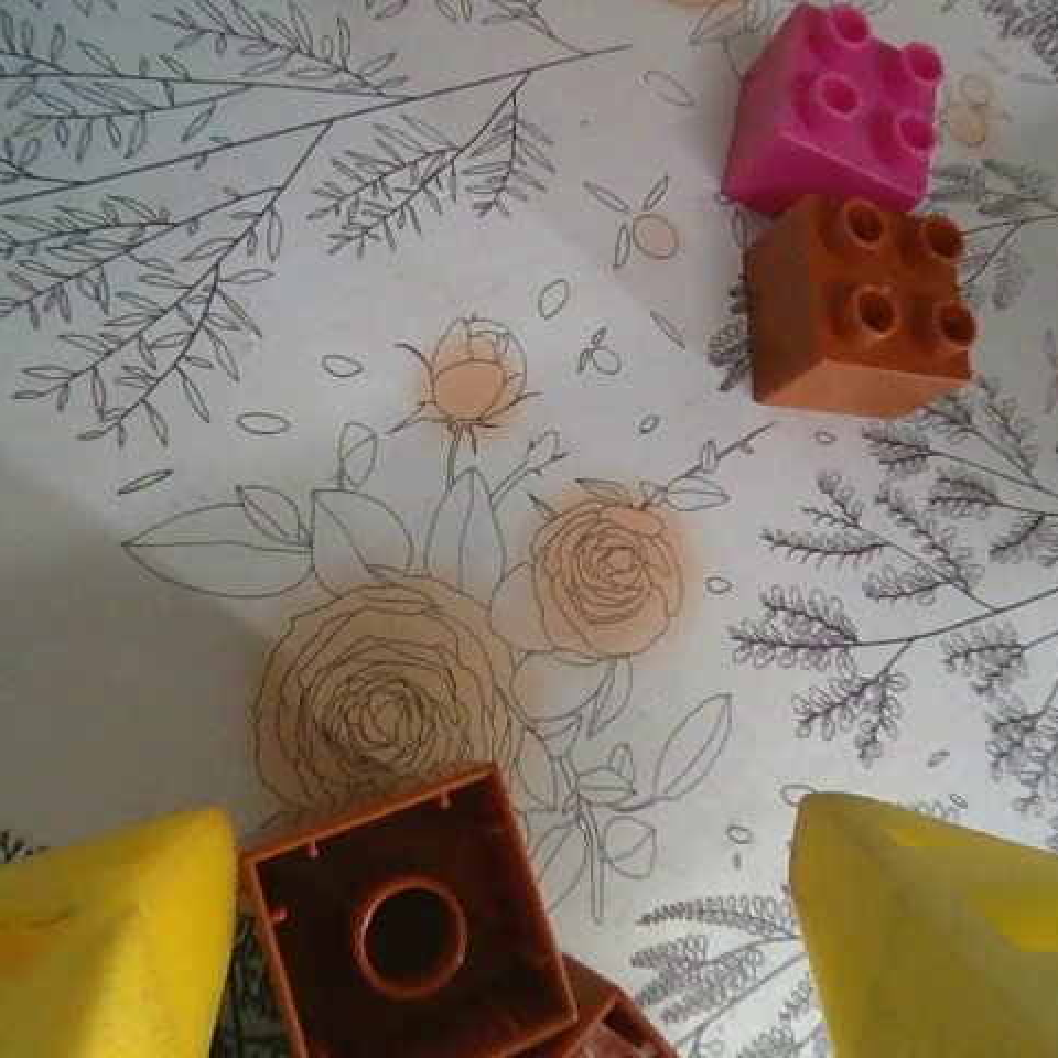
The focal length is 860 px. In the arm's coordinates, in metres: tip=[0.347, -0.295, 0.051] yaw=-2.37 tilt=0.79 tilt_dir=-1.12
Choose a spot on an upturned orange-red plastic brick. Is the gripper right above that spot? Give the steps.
Upturned orange-red plastic brick: pixel (411, 926)
Spot straight below the gripper: (476, 836)
Error right in the picture ~ -0.008 m
Error up in the picture ~ -0.011 m
Picture right, in the arm's axes = (cos(yaw), sin(yaw)) = (cos(-2.37), sin(-2.37)) = (-0.717, -0.697)
Picture up, in the arm's axes = (-sin(yaw), cos(yaw)) = (0.697, -0.717)
Move = error right * picture right + error up * picture up = -0.008 * (-0.717, -0.697) + (-0.011) * (0.697, -0.717) = (-0.002, 0.013) m
Target = tip + move = (0.347, -0.295) + (-0.002, 0.013) = (0.345, -0.282) m
Distance to move = sqrt((-0.002)**2 + 0.013**2) = 0.013 m
Lined up (within 0.02 m)? 0.013 < 0.02, so yes
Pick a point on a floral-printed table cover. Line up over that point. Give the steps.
Floral-printed table cover: pixel (117, 508)
Spot straight below the gripper: (476, 836)
Error right in the picture ~ -0.047 m
Error up in the picture ~ 0.045 m
Picture right, in the arm's axes = (cos(yaw), sin(yaw)) = (cos(-2.37), sin(-2.37)) = (-0.717, -0.697)
Picture up, in the arm's axes = (-sin(yaw), cos(yaw)) = (0.697, -0.717)
Move = error right * picture right + error up * picture up = -0.047 * (-0.717, -0.697) + 0.045 * (0.697, -0.717) = (0.065, 0.000) m
Target = tip + move = (0.347, -0.295) + (0.065, 0.000) = (0.412, -0.295) m
Distance to move = sqrt(0.065**2 + 0.000**2) = 0.065 m
Already lined up (within 0.02 m)? 0.065 >= 0.02, so no
